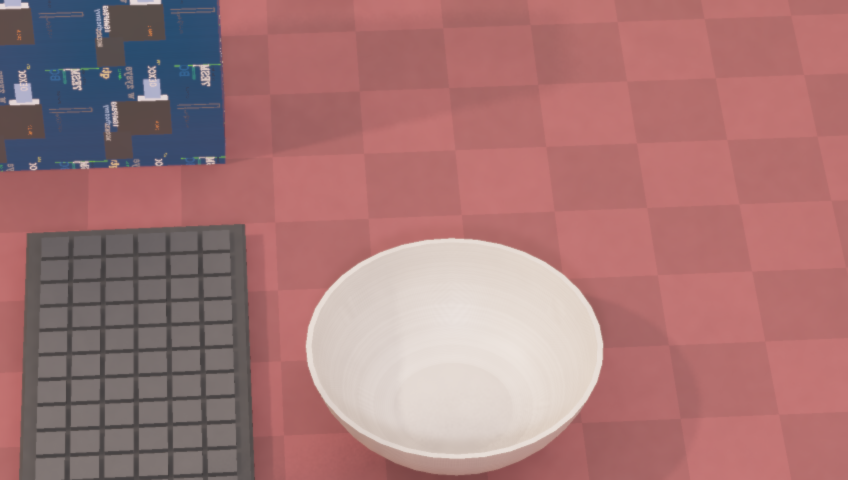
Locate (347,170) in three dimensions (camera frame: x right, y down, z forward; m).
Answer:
(-0.047, -0.043, 1.895)

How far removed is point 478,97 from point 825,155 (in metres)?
0.220

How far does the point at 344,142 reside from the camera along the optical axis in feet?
6.275

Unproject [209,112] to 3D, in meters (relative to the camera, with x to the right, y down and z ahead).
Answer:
(-0.130, -0.077, 1.866)

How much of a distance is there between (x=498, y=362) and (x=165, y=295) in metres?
0.198

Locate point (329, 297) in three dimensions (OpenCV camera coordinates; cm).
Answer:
(-5.3, 3.2, 174.4)

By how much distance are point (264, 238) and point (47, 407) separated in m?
0.190

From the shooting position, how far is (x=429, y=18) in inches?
78.48

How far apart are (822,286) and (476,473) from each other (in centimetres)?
26.7

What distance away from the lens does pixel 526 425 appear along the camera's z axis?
5.724 feet

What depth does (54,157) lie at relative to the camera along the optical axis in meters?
1.885

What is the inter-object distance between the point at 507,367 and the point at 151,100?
0.904 feet

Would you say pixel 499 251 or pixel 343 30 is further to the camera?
pixel 343 30

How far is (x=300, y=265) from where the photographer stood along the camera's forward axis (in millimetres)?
1839

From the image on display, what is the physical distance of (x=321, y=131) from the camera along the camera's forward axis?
6.297 ft

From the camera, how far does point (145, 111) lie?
6.109 ft

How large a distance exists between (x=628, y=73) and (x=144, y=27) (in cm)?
32.8

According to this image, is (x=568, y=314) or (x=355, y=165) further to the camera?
(x=355, y=165)

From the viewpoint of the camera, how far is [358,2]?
6.574ft

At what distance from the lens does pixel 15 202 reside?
1874mm

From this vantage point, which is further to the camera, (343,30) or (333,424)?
(343,30)
